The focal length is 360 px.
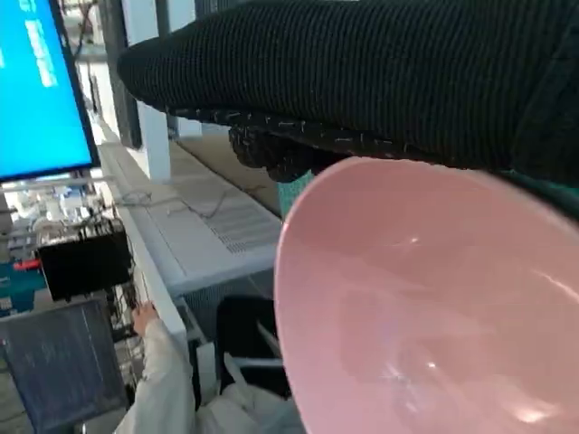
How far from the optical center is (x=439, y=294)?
17.3cm

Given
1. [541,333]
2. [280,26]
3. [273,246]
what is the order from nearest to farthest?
1. [280,26]
2. [541,333]
3. [273,246]

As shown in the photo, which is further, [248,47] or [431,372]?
[431,372]

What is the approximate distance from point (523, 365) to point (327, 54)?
15.3cm

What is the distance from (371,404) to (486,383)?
0.183 ft

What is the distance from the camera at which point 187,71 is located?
75mm

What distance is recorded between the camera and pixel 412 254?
16.7 centimetres

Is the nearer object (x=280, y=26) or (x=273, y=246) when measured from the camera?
(x=280, y=26)

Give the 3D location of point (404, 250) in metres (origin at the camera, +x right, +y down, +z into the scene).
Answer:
(0.053, 0.016, 0.167)

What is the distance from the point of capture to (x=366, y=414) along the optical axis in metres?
0.184

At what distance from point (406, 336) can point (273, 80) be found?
162 mm

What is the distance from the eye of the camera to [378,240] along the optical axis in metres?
0.166

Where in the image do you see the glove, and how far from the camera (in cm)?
[363, 73], 5.9 cm

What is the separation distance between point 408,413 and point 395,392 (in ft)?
0.035

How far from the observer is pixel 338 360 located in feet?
0.624

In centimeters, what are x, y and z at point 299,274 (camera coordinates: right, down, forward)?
(0.6, 2.9, 18.2)

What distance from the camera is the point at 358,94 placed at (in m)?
0.060

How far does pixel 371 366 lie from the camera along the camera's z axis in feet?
0.624
